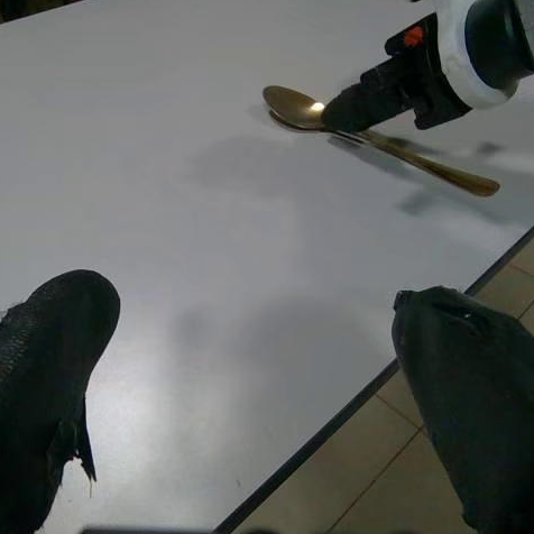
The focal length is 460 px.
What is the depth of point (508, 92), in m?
0.24
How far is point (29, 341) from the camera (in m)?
0.07
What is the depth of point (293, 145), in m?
0.34
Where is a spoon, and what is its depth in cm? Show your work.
Location: (293, 108)
Edge pixels: (262, 94), (485, 195)
Span in the image = sqrt((485 - 262)^2 + (195 - 94)^2) = 245 px
Physical span ≈ 18.8 cm
Distance from the camera = focal length * physical span / span in the image = 460 * 18.8 / 245 = 35.3 cm
